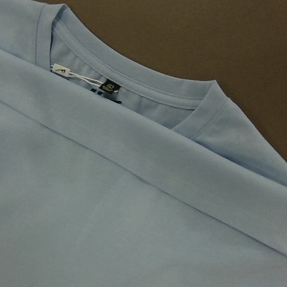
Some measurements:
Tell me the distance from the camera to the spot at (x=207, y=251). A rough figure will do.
I'd estimate 0.27 m.
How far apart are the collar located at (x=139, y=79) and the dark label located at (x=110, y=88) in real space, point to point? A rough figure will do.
approx 0.03 m
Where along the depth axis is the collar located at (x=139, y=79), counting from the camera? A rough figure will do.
Looks like 0.28 m.
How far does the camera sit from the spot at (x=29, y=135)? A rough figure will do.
Maybe 0.31 m.
